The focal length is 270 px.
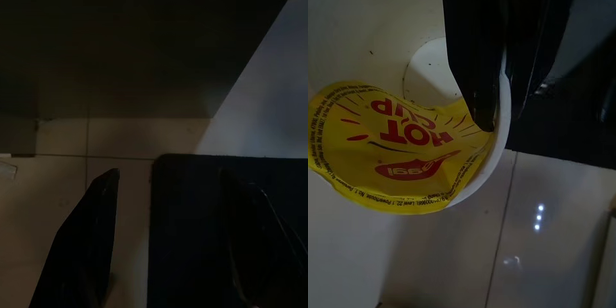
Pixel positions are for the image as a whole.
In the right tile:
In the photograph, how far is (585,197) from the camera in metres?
0.67

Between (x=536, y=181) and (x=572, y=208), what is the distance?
4.52 inches

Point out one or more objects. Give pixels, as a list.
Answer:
- white noodle cup (388, 133)

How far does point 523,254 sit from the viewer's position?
68.6 centimetres

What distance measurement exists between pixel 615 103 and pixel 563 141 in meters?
0.15

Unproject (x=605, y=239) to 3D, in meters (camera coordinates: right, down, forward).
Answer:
(0.368, 0.218, 0.668)

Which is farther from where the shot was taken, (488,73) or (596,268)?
(596,268)

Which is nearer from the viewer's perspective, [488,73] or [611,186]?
[488,73]

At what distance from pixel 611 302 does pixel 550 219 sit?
221 millimetres

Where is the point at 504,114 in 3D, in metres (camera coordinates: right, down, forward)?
(0.013, -0.012, 0.080)

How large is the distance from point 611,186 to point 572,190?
10.0 cm

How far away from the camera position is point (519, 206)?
680 millimetres

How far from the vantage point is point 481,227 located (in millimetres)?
689

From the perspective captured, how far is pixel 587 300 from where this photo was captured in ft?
2.22

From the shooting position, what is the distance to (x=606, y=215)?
666 millimetres

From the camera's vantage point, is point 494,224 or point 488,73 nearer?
point 488,73

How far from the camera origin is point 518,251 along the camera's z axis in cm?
68.6

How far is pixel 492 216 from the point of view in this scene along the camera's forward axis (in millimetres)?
686
